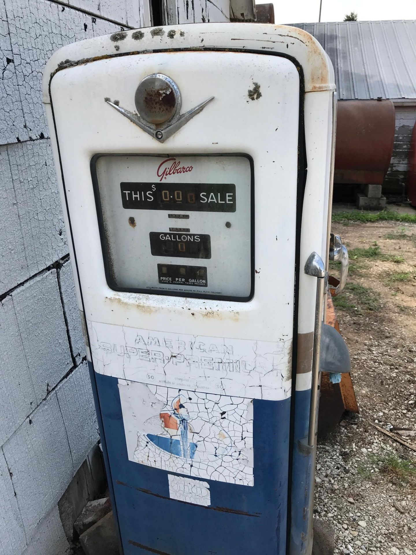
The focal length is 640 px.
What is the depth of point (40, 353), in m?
2.018
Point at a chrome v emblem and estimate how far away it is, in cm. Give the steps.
Pixel: (157, 127)
Endpoints: (107, 103), (213, 97)
Apparent size = sqrt((213 - 107)**2 + (103 - 97)**2) = 106 px
Physical size ~ 24.4 cm
Depth = focal length * physical size / apparent size = 640 * 24.4 / 106 = 147.3 cm
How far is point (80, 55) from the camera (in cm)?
152.7
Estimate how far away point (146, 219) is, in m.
1.628
